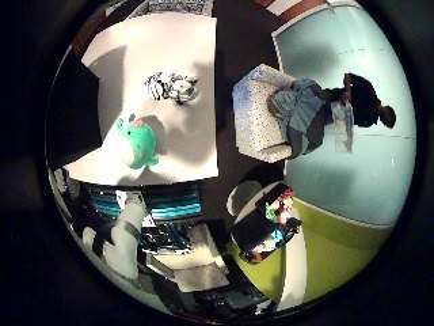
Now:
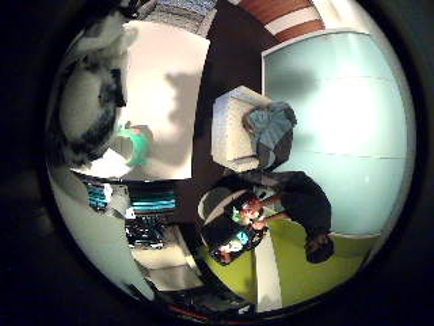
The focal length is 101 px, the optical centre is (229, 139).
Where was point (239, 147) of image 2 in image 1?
[267, 134]
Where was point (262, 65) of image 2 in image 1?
[275, 46]
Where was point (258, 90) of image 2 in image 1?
[278, 69]
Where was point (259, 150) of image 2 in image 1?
[290, 135]
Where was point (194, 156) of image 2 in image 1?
[219, 151]
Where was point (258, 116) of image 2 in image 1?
[284, 96]
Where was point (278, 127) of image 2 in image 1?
[308, 106]
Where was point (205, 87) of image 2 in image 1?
[218, 76]
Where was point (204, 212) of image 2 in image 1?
[233, 209]
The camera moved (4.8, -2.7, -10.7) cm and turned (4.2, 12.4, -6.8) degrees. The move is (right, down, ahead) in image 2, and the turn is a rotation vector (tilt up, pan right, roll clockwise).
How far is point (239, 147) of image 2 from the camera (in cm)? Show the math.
Same point in image 1: (267, 134)
Lens distortion: small
Corrected for the turn = (267, 134) rotated by (-4.2, -12.4, 6.8) degrees = (244, 145)
Shift in x = 244 - 239 = 5 px, too small to triangulate
Estimated depth: about 107.3 cm
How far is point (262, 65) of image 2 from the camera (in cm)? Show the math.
Same point in image 1: (275, 46)
Lens distortion: too large to triangulate
Estimated depth: about 205.1 cm
